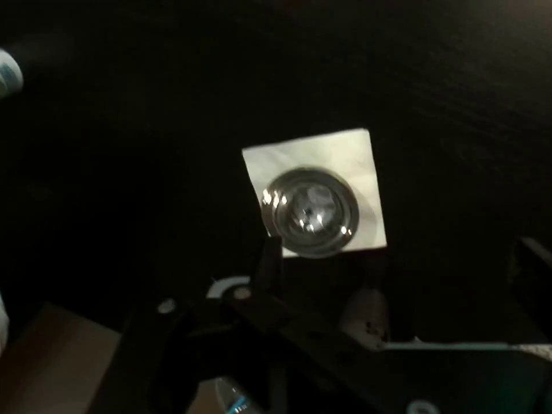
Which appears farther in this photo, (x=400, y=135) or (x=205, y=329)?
(x=400, y=135)

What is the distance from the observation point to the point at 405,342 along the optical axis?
0.623 metres

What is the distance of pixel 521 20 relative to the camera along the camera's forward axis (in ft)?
1.342

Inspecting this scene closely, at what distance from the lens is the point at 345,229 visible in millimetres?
510

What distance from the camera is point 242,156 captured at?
56.3 centimetres

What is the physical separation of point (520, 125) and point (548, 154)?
48 millimetres

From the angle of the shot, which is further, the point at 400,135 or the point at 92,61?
the point at 92,61

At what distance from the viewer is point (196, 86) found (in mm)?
542

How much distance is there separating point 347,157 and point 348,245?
129mm

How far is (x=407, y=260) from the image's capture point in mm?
562

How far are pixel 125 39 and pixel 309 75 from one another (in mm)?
237

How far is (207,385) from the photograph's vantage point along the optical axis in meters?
0.768

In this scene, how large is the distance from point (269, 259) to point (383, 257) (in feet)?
1.515

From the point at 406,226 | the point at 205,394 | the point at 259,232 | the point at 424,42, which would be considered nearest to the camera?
the point at 424,42

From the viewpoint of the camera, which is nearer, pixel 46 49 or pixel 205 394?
pixel 46 49

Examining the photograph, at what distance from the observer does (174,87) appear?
1.807 feet

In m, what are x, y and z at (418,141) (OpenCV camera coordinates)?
(0.170, -0.078, 0.489)

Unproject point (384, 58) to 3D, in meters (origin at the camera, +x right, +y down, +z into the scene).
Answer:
(0.121, -0.166, 0.463)

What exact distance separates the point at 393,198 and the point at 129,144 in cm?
37.0

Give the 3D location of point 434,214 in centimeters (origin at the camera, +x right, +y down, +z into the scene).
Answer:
(20.2, 1.0, 52.1)

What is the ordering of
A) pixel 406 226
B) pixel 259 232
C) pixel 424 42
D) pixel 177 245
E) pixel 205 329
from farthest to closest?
pixel 177 245 > pixel 259 232 > pixel 406 226 > pixel 424 42 > pixel 205 329

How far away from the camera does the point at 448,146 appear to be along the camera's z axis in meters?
0.481

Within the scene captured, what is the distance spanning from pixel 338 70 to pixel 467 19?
0.144 m
